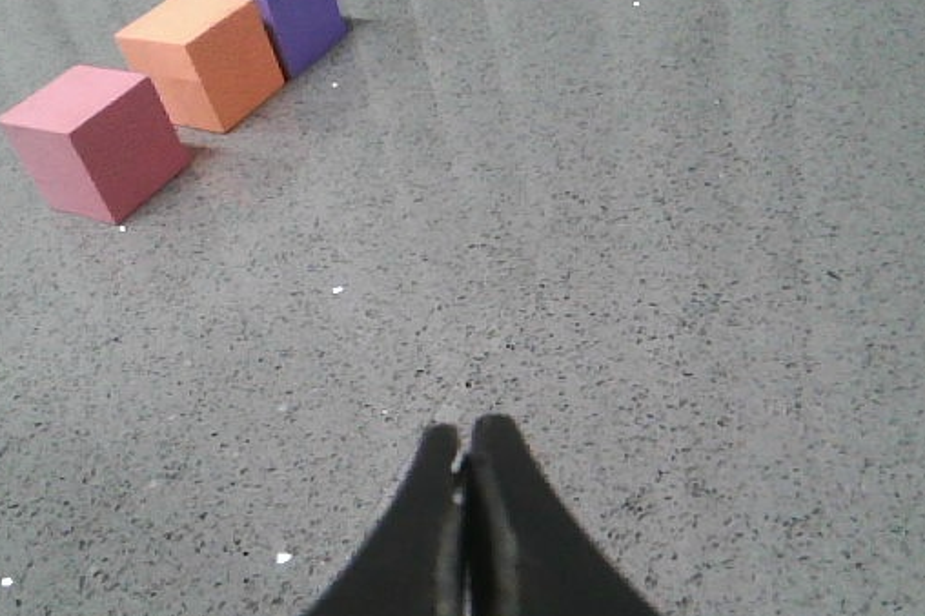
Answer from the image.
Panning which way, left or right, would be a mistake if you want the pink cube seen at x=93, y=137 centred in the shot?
right
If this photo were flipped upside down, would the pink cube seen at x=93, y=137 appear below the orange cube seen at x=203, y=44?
no
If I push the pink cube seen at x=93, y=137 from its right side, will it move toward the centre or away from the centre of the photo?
away from the centre
